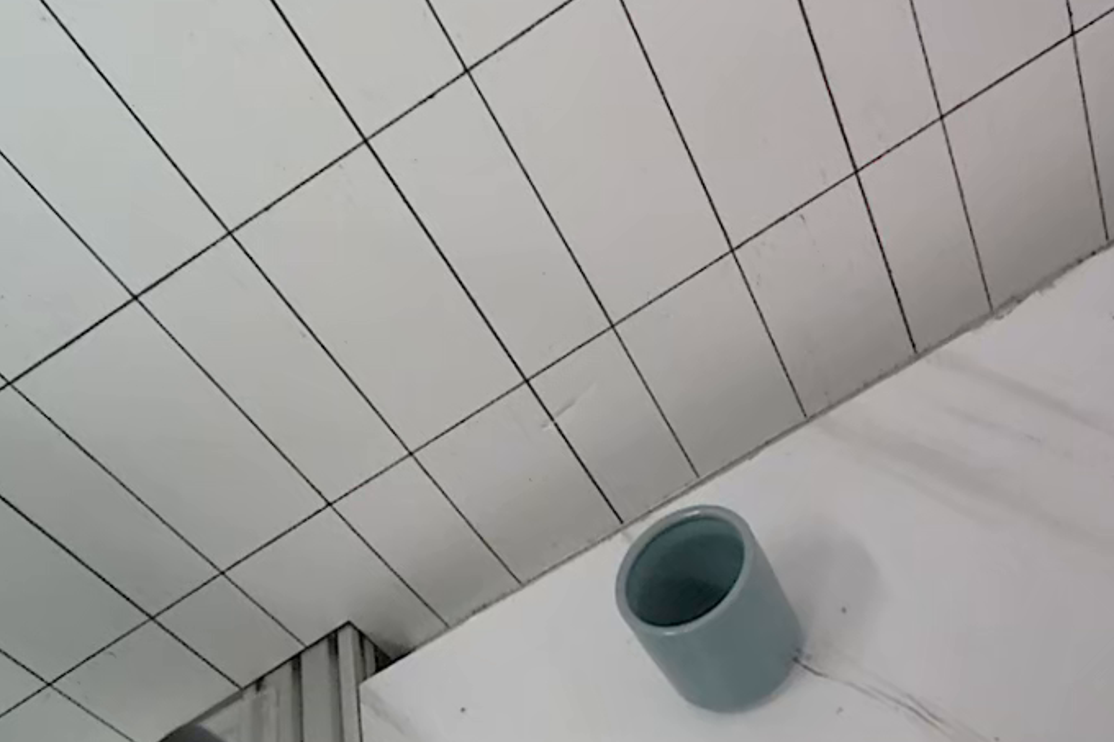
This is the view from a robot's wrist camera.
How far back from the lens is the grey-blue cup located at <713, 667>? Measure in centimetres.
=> 54.3cm
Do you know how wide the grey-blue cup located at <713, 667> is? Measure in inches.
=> 2.8in
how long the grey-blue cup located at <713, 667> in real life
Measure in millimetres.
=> 100mm
